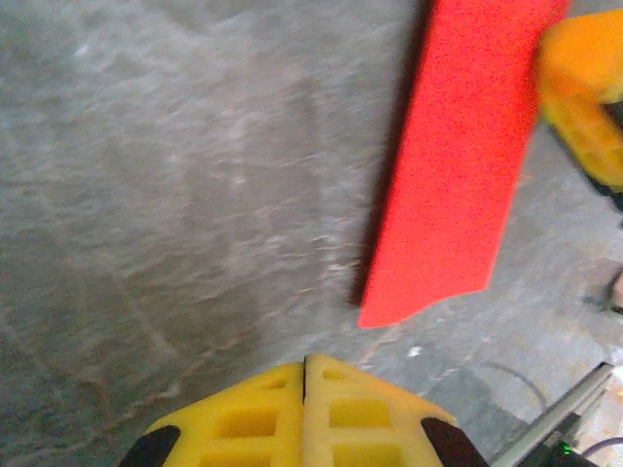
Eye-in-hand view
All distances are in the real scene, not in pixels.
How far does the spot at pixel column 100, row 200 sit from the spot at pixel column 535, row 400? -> 37.7 cm
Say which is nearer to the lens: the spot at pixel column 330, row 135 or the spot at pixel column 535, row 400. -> the spot at pixel column 330, row 135
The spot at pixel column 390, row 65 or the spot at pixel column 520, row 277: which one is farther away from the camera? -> the spot at pixel column 520, row 277
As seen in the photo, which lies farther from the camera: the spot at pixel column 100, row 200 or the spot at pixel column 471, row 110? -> the spot at pixel column 471, row 110
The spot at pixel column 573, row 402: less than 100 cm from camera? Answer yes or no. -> yes
